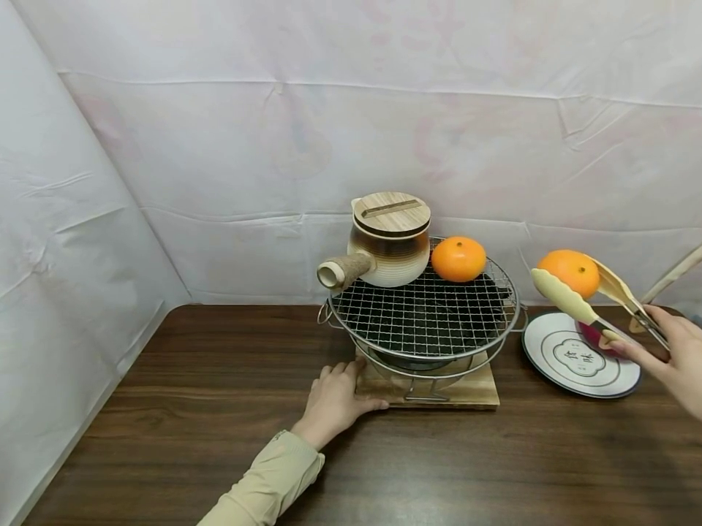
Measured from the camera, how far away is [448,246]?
464 millimetres

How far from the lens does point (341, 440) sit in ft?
1.573

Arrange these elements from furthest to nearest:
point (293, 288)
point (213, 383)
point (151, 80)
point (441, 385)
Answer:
1. point (293, 288)
2. point (213, 383)
3. point (441, 385)
4. point (151, 80)

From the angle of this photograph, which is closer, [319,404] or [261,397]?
[319,404]

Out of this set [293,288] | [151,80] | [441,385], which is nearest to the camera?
[151,80]

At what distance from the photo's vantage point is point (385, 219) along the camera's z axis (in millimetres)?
414

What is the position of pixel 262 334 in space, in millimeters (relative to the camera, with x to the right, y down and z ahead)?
(-163, 146, 646)

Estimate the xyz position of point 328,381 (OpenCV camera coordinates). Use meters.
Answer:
(-0.030, 0.180, 0.470)

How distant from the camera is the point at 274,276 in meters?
0.637

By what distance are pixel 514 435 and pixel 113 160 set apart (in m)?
0.688

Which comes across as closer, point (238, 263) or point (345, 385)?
point (345, 385)

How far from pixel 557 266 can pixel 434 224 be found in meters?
0.200

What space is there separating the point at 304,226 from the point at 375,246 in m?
0.156

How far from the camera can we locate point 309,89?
40.4 centimetres

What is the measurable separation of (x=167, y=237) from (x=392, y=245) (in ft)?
1.269

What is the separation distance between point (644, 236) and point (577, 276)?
8.89 inches

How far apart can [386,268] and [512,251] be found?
0.809 ft

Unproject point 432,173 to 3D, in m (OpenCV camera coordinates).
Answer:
(0.114, -0.140, 0.472)

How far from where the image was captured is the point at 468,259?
45.7cm

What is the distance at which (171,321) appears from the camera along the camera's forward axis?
70.0cm

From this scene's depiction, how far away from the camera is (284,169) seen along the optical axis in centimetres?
48.2

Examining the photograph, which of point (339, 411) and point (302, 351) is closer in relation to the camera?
point (339, 411)

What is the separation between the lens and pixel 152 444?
1.650 ft
